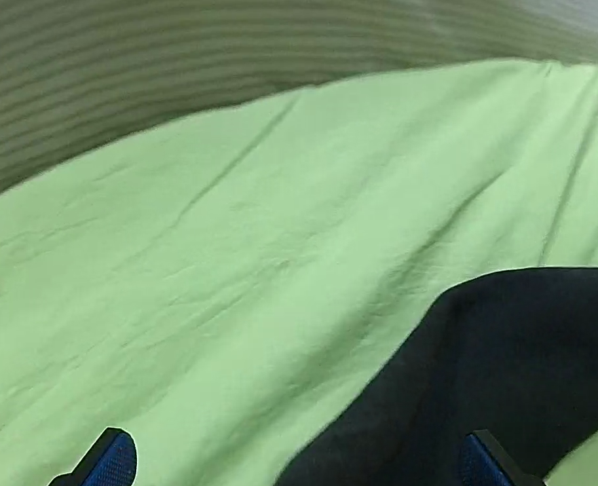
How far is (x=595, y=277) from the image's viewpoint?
19.6cm

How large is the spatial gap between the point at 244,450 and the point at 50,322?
5.55 inches

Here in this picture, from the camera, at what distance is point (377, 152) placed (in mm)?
260

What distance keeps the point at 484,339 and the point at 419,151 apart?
0.133 meters

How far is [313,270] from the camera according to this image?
22.3cm

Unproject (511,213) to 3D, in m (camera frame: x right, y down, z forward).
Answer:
(0.140, -0.024, 0.244)

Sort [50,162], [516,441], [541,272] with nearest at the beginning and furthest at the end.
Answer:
[516,441]
[541,272]
[50,162]

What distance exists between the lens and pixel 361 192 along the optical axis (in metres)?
0.246

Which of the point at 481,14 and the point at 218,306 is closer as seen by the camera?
the point at 218,306

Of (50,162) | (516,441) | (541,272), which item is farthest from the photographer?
(50,162)

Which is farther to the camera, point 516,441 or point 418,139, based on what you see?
point 418,139

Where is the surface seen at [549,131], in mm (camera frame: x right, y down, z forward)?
(211, -104, 292)

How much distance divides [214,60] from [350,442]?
246 mm

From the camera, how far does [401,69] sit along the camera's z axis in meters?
0.314

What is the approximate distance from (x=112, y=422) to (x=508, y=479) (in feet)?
0.620

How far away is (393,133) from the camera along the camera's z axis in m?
0.268

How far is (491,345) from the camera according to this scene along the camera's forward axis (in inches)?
7.30

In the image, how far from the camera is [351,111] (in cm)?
27.6

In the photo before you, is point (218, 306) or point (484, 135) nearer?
point (218, 306)

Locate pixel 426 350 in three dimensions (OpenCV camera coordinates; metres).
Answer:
(0.063, 0.051, 0.187)

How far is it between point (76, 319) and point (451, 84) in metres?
0.320

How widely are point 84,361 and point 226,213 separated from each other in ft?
0.396

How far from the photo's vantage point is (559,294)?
0.636 feet
